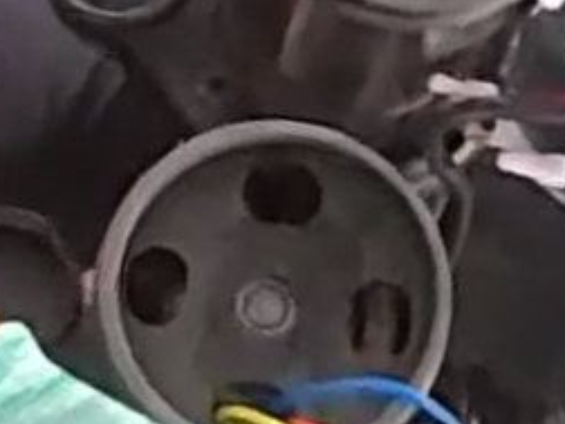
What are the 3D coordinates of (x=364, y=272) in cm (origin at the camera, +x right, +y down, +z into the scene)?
(2.2, 1.6, 44.5)

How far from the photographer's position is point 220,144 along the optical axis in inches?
16.96

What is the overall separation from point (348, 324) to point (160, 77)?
18.4 cm

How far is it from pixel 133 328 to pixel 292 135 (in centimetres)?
6.7

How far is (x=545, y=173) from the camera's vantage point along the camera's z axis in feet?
1.594

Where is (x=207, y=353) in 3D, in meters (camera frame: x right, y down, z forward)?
(-0.020, 0.038, 0.436)

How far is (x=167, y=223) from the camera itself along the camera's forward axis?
439 mm

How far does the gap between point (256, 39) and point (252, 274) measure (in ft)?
0.572

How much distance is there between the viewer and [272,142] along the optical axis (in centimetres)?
43.5

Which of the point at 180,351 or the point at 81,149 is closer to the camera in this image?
the point at 180,351

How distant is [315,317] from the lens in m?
0.442

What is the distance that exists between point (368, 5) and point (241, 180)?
0.059 m

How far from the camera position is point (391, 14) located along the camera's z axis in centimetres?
44.4

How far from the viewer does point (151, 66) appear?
23.42 inches

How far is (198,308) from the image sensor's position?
43.8cm

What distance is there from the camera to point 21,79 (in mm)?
622

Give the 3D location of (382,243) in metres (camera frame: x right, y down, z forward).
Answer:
(0.027, 0.008, 0.445)

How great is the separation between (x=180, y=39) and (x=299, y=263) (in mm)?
176

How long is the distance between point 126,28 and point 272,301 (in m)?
0.186

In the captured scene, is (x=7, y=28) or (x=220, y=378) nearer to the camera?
(x=220, y=378)
